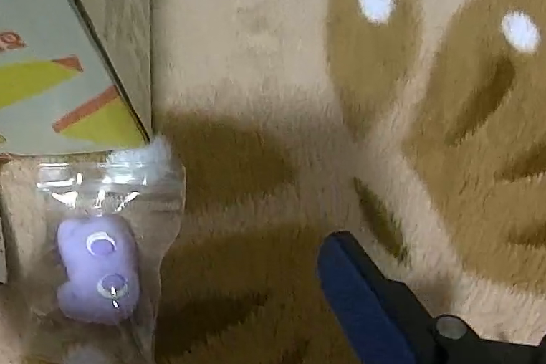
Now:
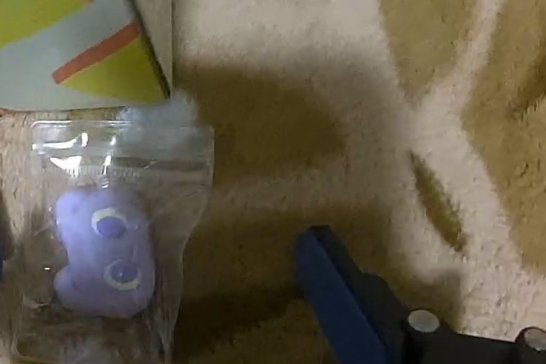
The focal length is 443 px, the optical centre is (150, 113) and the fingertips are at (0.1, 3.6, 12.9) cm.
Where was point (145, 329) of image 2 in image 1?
[133, 334]
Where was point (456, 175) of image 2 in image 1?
[398, 195]
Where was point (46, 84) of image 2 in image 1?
[47, 133]
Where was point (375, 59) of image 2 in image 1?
[322, 102]
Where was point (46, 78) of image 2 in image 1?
[48, 128]
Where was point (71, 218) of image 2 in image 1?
[69, 242]
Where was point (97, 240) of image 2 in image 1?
[91, 259]
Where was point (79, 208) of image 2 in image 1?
[75, 234]
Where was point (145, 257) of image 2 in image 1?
[131, 273]
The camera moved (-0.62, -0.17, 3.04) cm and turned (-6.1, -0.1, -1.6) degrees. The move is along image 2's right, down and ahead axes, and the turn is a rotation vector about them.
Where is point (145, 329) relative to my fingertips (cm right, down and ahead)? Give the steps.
In image 1: (133, 334)
Lens distortion: too large to triangulate
Depth ≈ 12.0 cm
Right of the camera ≈ -0.2 cm
Down from the camera ≈ 6.4 cm
Offset = (right, down, depth) − fingertips = (-0.2, 6.4, 12.0) − (0.1, 3.6, 12.9) = (-0.3, 2.8, -0.9) cm
Between the fingers? no
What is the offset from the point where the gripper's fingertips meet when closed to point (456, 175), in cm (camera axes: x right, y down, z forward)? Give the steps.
In image 1: (398, 195)
Lens distortion: too large to triangulate
Depth ≈ 11.4 cm
Right of the camera ≈ 9.6 cm
Down from the camera ≈ 2.0 cm
Offset = (right, down, depth) − fingertips = (9.6, 2.0, 11.4) − (0.1, 3.6, 12.9) = (9.5, -1.6, -1.5) cm
Between the fingers? no
